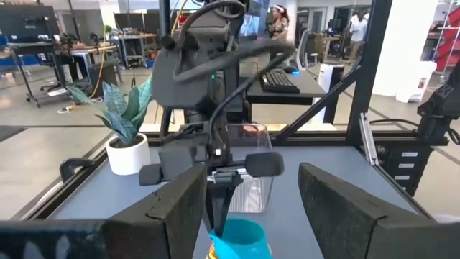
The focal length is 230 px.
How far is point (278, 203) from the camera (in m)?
0.472
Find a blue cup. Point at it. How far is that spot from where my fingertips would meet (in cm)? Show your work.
Where the fingertips would meet: at (253, 172), depth: about 11.0 cm
Blue cup: at (238, 248), depth: about 27.3 cm
Ahead = object depth - fingertip depth = 27.3 - 11.0 = 16.3 cm
Right of the fingertips: about -0.2 cm
Down from the fingertips: about 11.9 cm
Total distance = sqrt(ahead^2 + right^2 + down^2) = sqrt(16.3^2 + (-0.2)^2 + 11.9^2) = 20.2 cm
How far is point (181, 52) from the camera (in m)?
0.236
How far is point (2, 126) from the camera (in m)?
2.962
